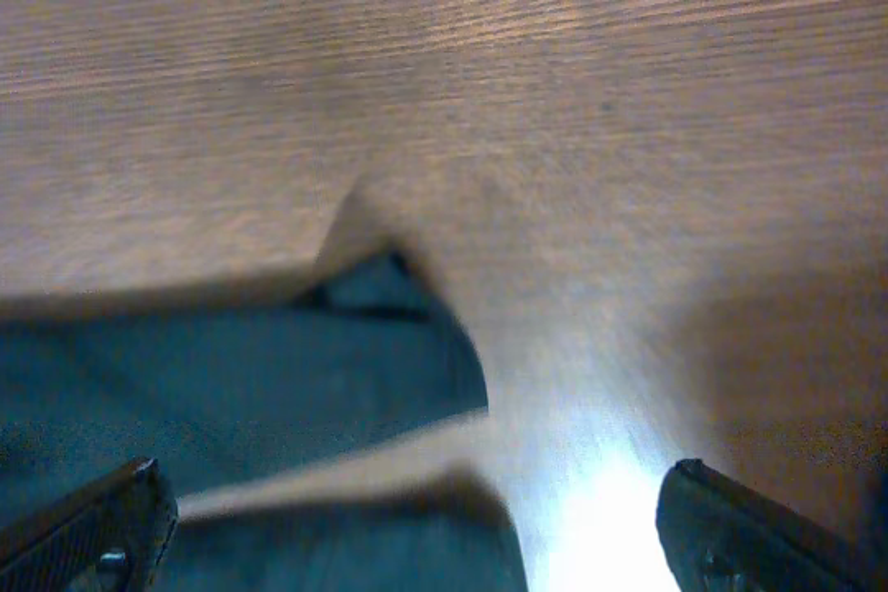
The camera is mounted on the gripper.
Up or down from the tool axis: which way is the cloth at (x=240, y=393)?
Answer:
down
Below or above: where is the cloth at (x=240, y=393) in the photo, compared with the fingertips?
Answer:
above
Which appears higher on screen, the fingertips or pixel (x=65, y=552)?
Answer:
the fingertips
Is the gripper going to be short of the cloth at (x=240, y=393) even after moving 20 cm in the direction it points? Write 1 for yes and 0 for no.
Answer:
0
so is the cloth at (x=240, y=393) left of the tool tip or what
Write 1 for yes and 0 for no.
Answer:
1
